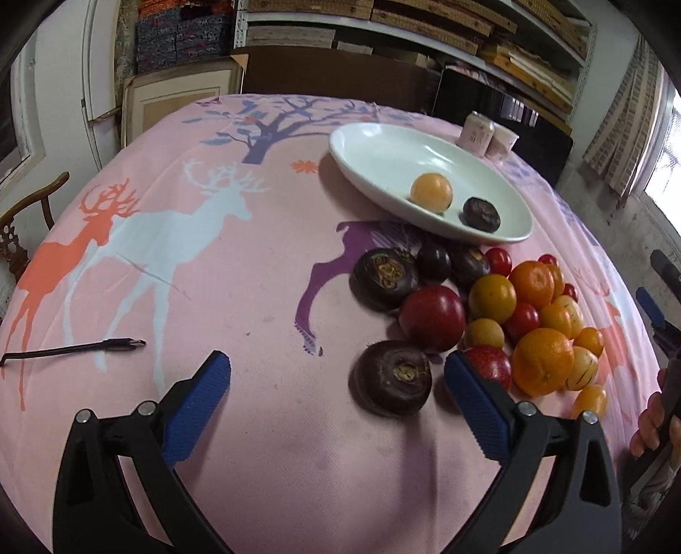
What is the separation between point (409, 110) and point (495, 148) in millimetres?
765

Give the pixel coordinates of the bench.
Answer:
(44,202)

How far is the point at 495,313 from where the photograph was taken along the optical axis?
152 mm

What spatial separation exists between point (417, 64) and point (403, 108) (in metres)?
0.26

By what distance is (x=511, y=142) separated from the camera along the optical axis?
0.41 meters

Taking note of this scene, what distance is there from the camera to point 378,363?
4.76 inches

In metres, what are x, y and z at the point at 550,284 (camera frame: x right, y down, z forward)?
(0.180, 0.003, 0.165)

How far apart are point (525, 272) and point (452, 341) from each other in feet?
0.35

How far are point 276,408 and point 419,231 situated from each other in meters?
0.19

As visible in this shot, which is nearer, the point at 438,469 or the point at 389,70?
the point at 438,469

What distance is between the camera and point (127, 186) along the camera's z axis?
0.651 feet

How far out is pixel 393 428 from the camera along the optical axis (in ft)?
0.39

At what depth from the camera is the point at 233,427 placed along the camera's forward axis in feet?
0.34

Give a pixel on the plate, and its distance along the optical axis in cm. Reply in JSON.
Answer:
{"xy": [382, 148], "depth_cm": 31.9}

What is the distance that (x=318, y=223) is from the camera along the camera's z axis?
0.21 metres

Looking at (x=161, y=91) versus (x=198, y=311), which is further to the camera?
(x=161, y=91)

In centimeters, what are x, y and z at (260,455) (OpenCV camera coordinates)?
(-3.5, 8.1, 9.8)

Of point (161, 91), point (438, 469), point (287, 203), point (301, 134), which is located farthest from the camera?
point (161, 91)

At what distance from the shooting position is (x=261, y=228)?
0.641 feet
